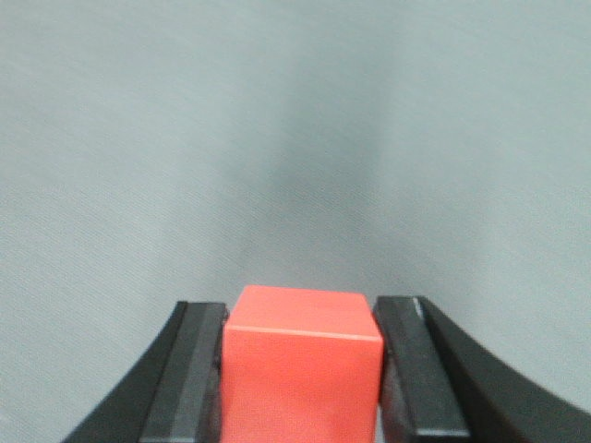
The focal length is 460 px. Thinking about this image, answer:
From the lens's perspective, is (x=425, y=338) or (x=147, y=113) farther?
(x=147, y=113)

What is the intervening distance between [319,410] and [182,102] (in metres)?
0.206

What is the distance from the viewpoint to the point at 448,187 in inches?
10.46

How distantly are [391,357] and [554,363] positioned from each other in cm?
20.7

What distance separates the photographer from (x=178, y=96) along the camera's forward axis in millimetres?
265

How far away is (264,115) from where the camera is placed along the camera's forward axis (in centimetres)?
26.7

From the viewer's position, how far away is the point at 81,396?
231 millimetres

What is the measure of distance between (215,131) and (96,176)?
7.0 centimetres

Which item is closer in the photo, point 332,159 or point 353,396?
point 353,396

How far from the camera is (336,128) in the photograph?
26.8 cm

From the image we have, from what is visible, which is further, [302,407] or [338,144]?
[338,144]

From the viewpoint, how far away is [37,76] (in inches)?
10.29

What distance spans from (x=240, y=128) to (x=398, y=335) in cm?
18.9

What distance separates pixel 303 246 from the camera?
254mm

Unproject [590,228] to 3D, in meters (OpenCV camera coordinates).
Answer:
(0.172, 0.013, 0.268)

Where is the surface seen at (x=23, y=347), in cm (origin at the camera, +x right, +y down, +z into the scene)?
(-13.8, 7.2, 23.4)

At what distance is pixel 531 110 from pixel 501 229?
77 millimetres

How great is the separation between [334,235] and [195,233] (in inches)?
3.04

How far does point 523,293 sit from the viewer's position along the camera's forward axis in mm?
257

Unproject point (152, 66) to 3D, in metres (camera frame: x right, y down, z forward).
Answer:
(-0.083, -0.081, 0.268)

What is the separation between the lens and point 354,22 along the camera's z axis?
282 mm
